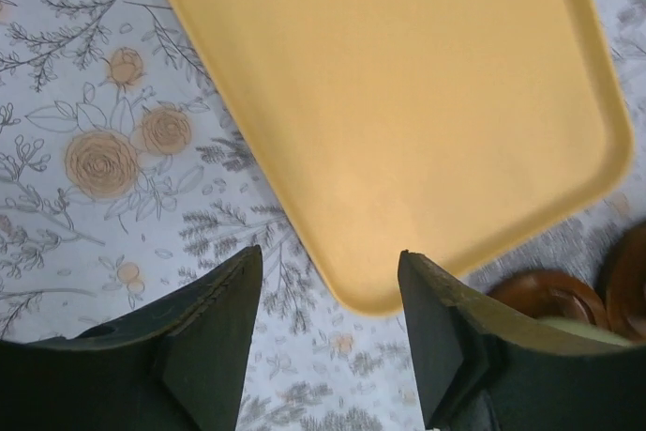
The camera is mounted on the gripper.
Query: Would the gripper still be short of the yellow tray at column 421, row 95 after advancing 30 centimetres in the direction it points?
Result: no
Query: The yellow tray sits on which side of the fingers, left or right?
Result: right
